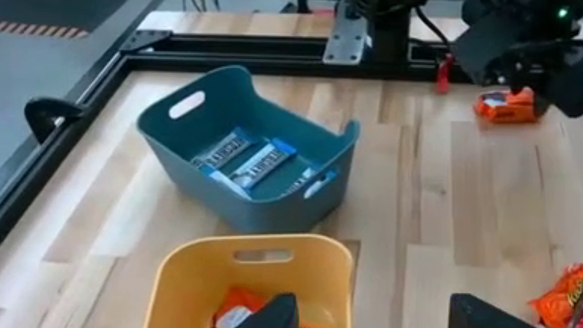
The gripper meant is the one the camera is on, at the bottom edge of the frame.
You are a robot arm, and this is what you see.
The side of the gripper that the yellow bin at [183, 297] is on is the left.
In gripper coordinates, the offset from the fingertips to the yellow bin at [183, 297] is 0.125 m to the left, 0.124 m down and 0.241 m forward.
